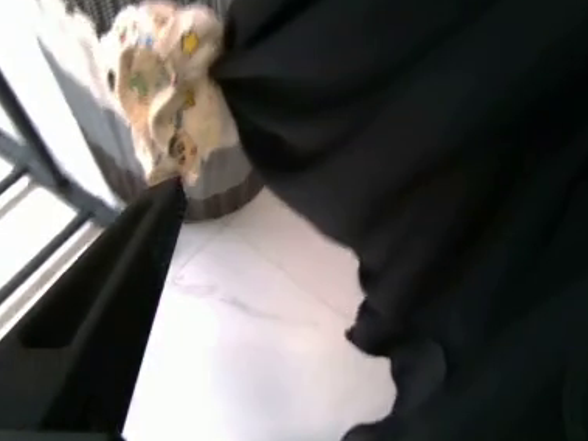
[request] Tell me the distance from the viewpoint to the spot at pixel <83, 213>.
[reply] about 842 millimeters
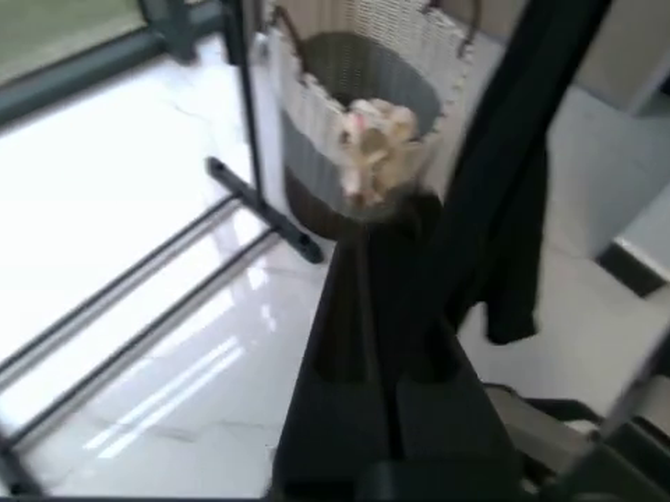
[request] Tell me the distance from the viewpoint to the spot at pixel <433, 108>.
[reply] about 978 millimeters
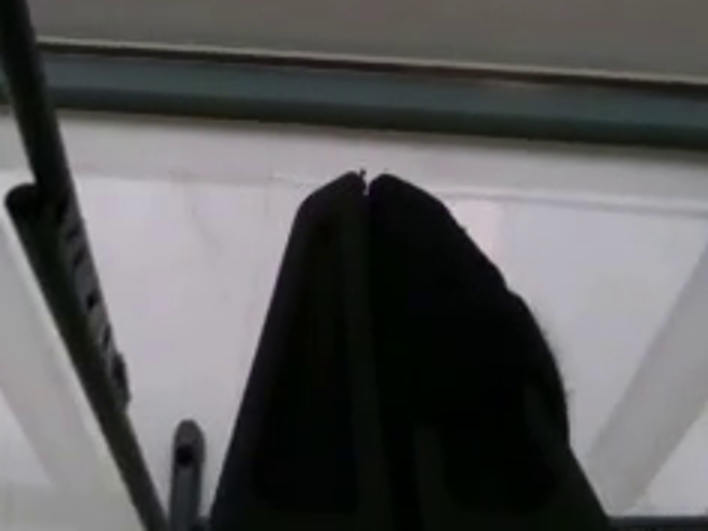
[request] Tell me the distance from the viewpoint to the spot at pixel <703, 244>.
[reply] about 1453 millimeters
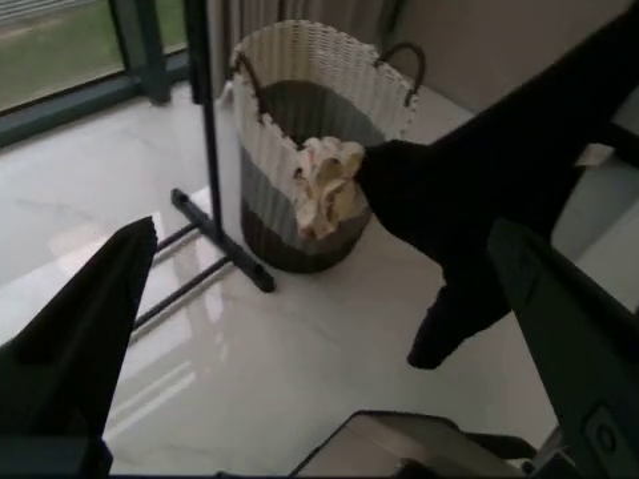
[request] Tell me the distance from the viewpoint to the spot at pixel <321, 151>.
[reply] about 680 millimeters
